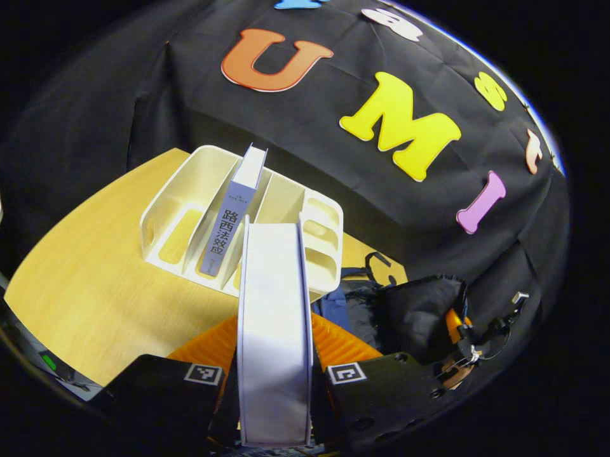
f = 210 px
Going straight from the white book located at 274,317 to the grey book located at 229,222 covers 192 millimetres.
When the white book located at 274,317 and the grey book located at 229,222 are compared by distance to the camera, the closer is the white book.
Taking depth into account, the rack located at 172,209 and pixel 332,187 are 473 millimetres apart.
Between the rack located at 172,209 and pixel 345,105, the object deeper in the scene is pixel 345,105.
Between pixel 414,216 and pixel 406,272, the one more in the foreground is pixel 414,216.
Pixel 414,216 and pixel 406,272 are 345 millimetres apart.
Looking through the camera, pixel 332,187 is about 636 millimetres away.
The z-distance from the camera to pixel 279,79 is 425 millimetres.
